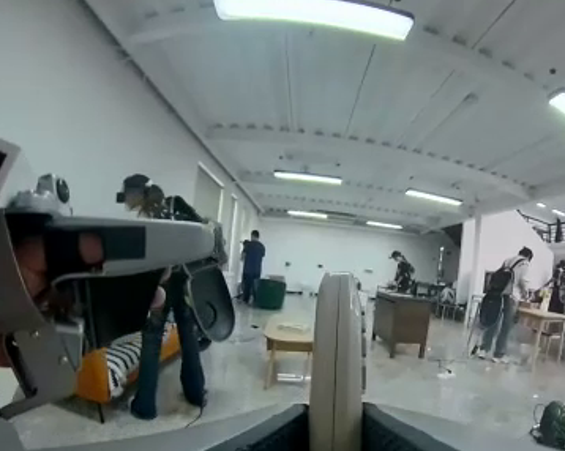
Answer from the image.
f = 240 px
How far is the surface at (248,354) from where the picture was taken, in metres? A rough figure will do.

~2.62m.

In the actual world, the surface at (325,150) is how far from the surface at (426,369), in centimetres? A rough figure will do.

~342cm.

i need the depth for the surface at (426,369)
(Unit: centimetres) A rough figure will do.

~210cm.

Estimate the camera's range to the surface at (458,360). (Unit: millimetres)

~2279mm.

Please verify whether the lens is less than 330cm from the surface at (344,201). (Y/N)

N.

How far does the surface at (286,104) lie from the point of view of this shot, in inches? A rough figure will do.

~120in.

